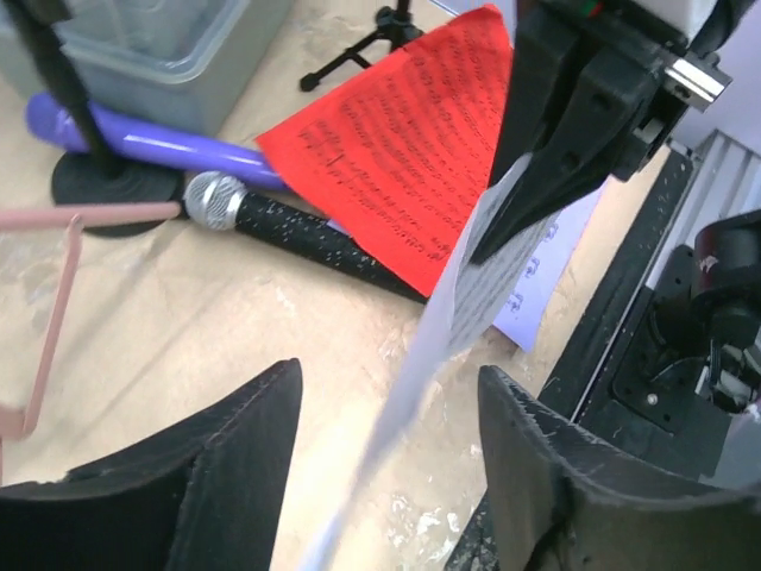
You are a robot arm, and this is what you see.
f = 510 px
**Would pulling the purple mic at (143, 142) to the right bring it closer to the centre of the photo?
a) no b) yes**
b) yes

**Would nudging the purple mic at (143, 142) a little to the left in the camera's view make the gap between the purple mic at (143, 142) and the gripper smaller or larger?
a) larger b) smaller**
a) larger

